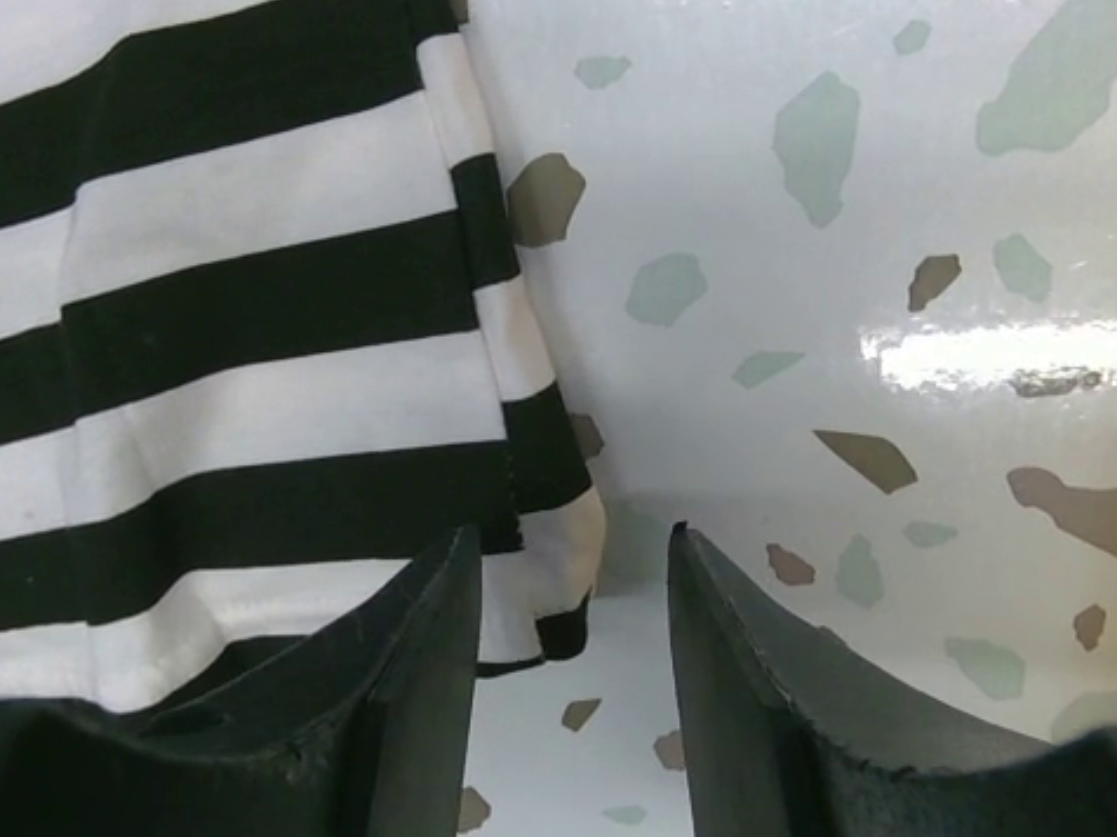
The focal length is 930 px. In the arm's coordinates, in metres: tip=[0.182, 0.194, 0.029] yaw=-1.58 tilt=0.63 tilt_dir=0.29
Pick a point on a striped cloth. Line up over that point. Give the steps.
Striped cloth: at (177, 346)
Going straight down, the gripper lands at: (592, 517)
Error right in the image ~ -0.076 m
Error up in the image ~ 0.028 m
Image right, in the arm's axes = (cos(yaw), sin(yaw)) = (cos(-1.58), sin(-1.58)) = (-0.009, -1.000)
Image up, in the arm's axes = (-sin(yaw), cos(yaw)) = (1.000, -0.009)
Move = error right * image right + error up * image up = -0.076 * (-0.009, -1.000) + 0.028 * (1.000, -0.009) = (0.029, 0.076) m
Goal = tip + move = (0.182, 0.194) + (0.029, 0.076) = (0.211, 0.270) m
Distance to move = sqrt(0.029**2 + 0.076**2) = 0.081 m
Lined up already (within 0.02 m)? 0.081 >= 0.02, so no
